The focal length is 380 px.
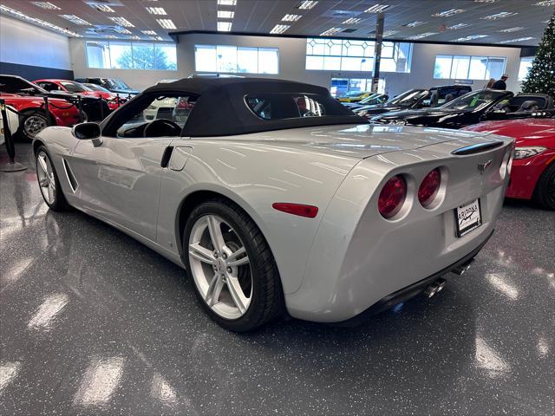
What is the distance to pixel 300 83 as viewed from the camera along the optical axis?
275 cm

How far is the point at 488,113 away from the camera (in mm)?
7121

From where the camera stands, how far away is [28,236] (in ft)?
10.4

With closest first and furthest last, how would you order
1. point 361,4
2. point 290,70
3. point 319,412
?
point 319,412, point 361,4, point 290,70

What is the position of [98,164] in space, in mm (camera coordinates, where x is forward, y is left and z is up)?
(2627, 1228, 300)

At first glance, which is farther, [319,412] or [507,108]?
[507,108]

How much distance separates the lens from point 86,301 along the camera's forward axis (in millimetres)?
2201

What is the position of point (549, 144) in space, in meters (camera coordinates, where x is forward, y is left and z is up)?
(3.86, -2.74, 0.64)

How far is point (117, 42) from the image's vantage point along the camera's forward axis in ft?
89.0

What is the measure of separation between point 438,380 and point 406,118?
6.14 m

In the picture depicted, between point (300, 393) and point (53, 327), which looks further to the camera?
point (53, 327)

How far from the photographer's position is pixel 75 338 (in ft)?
6.14

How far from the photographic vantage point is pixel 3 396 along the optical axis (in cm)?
152

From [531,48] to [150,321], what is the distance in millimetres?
35086

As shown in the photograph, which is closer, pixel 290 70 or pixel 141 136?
pixel 141 136

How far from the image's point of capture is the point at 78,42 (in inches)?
1065

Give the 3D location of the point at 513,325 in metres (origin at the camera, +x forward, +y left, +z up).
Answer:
(2.04, -1.26, -0.63)

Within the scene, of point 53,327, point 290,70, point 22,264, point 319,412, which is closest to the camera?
point 319,412

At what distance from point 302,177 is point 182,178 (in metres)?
0.72

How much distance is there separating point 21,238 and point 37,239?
5.6 inches

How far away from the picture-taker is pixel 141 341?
1.86 m

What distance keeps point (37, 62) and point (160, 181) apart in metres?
26.6

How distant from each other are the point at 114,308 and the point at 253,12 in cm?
1859
